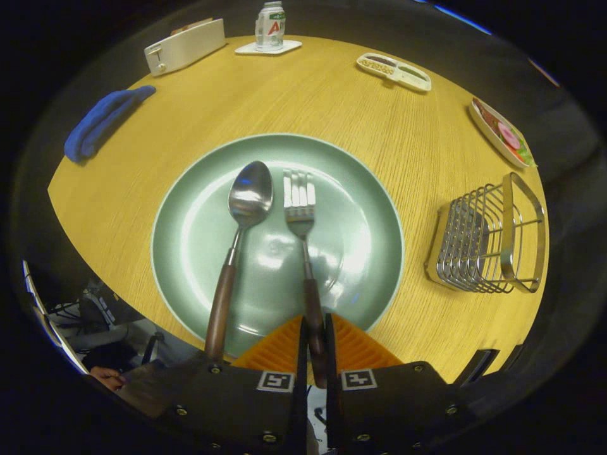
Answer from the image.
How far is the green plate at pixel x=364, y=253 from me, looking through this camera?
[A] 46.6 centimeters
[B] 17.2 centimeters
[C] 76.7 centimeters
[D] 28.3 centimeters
B
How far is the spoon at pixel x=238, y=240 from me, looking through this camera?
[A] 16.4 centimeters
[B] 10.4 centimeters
A
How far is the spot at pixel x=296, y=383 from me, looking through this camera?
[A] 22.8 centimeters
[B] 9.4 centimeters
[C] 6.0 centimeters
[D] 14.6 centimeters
C
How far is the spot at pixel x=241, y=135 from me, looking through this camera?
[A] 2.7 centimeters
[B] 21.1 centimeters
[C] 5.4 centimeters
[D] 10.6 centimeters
B
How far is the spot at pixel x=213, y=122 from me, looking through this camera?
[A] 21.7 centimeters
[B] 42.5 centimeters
A
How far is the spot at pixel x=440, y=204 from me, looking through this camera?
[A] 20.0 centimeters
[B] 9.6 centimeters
A
